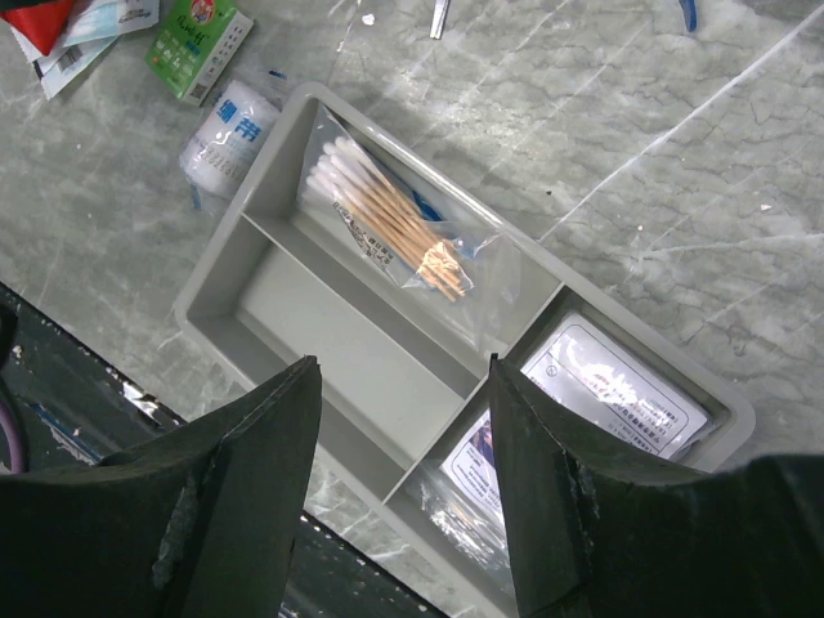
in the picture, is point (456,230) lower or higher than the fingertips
In the picture, point (456,230) appears higher than the fingertips.
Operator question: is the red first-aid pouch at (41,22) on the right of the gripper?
nope
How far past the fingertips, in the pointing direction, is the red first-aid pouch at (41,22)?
23 cm from the fingertips.
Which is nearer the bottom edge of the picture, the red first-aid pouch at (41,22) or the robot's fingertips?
The robot's fingertips are nearer the bottom of the picture than the red first-aid pouch at (41,22).
